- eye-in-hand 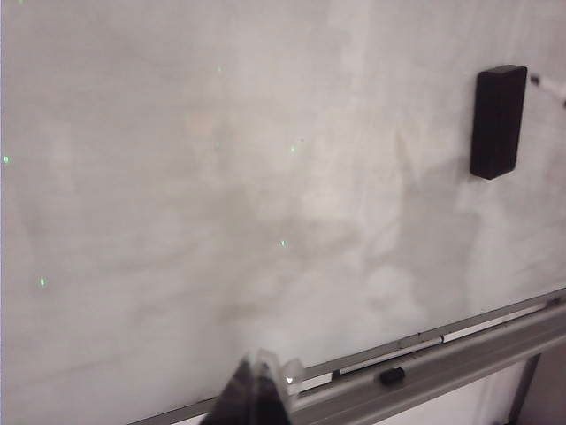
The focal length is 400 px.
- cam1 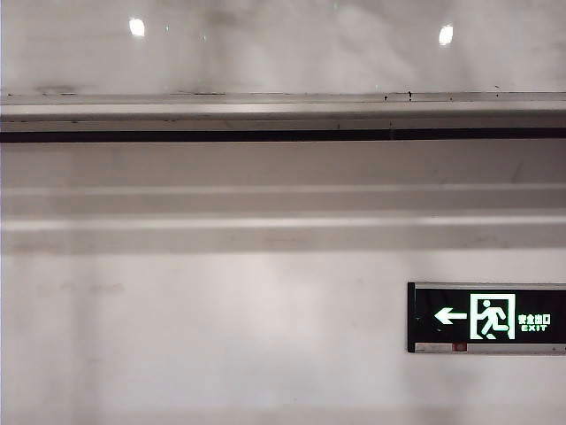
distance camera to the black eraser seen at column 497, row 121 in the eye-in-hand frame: 17.7 in
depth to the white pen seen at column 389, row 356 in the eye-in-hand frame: 22.3 in
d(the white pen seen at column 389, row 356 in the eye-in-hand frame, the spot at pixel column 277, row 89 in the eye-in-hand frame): 16.0 in
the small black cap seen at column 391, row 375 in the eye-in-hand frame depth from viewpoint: 21.5 in
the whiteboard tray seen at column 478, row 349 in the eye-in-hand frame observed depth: 24.4 in
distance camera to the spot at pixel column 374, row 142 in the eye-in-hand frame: 16.4 in
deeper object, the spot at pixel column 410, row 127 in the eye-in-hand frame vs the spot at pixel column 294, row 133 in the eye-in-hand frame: the spot at pixel column 410, row 127 in the eye-in-hand frame
